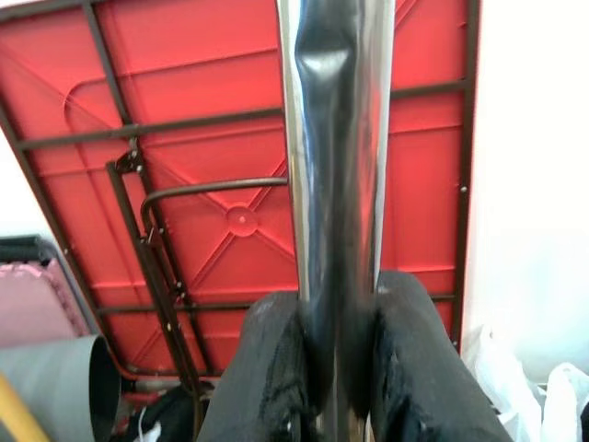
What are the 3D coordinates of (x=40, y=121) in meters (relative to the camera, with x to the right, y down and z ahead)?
(-0.499, -0.182, 0.732)

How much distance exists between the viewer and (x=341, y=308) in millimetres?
71

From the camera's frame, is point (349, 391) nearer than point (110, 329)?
Yes

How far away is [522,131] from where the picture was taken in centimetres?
67.4

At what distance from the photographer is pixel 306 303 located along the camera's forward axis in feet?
0.242

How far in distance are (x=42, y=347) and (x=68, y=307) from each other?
0.346 feet

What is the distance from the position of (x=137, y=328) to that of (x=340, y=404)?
3.194ft

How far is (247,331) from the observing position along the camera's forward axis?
81 millimetres

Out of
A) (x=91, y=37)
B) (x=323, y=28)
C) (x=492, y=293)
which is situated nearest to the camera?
(x=323, y=28)

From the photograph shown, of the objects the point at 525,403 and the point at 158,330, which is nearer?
the point at 525,403

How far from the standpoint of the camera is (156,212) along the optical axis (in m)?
0.759

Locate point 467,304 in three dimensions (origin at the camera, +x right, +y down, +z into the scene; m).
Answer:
(0.387, 0.203, 0.840)

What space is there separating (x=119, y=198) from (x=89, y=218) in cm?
16.6

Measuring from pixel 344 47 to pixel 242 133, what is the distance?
636 millimetres

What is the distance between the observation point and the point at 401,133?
645mm

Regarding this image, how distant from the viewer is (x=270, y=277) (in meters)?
0.803

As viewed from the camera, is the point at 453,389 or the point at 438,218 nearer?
the point at 453,389

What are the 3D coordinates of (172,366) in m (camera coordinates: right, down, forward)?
(-0.318, 0.398, 0.971)

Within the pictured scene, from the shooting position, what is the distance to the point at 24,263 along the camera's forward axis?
0.914 m

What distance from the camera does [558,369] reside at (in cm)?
73.0

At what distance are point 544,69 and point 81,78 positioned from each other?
2.645 feet

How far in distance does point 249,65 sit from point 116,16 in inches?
9.31

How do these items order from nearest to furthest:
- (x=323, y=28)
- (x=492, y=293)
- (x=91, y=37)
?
(x=323, y=28) < (x=91, y=37) < (x=492, y=293)
